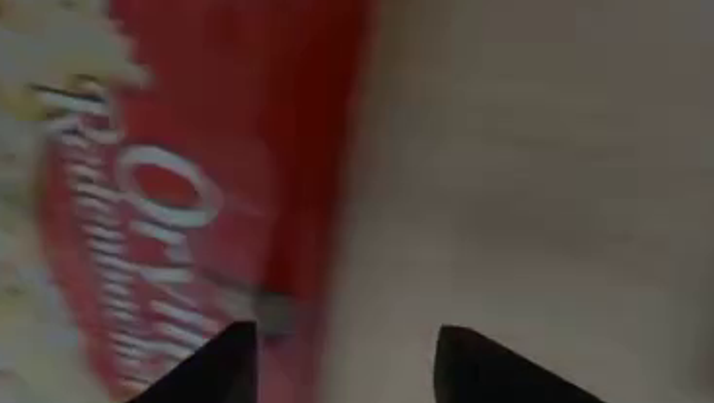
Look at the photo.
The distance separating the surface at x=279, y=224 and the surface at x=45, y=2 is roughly 54 millimetres.
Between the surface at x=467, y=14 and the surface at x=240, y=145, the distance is 42 millimetres.
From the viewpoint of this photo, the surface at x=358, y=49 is 104 millimetres away.
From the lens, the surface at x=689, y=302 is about 116 millimetres away.
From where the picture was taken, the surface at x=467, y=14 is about 100 millimetres away.
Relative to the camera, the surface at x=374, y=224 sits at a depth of 120 millimetres.
